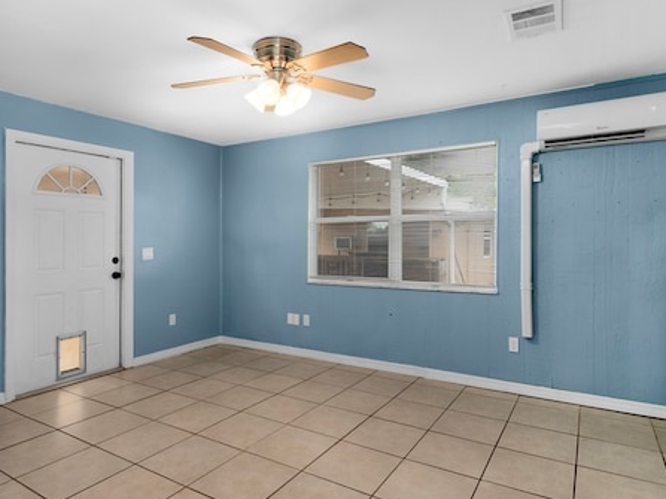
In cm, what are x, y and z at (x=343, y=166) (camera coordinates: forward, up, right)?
(458, 89, 11)

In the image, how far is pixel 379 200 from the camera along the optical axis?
436cm

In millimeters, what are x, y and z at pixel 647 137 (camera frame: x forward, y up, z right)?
(3023, 780, 2186)

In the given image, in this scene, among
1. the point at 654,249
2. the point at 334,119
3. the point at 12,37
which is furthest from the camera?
the point at 334,119

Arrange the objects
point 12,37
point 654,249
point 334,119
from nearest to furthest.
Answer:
point 12,37 → point 654,249 → point 334,119

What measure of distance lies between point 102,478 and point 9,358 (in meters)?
1.72

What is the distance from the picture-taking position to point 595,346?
332 cm

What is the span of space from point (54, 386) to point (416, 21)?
13.1ft

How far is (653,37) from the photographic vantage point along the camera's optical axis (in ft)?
8.30

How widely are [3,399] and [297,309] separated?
2630mm

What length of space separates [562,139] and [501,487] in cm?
243

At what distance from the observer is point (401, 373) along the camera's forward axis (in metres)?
4.15

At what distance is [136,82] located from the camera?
318 cm

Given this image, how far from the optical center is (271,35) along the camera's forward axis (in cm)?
242

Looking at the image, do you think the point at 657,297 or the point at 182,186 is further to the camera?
the point at 182,186

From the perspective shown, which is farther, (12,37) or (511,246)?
(511,246)

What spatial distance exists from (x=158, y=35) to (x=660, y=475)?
3.70 metres

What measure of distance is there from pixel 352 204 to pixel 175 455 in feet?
9.25

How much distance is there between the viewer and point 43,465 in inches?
96.2

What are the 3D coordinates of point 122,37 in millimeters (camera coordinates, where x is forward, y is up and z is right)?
(2484, 1231, -1222)

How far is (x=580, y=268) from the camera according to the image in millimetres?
3365

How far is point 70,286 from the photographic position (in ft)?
12.7
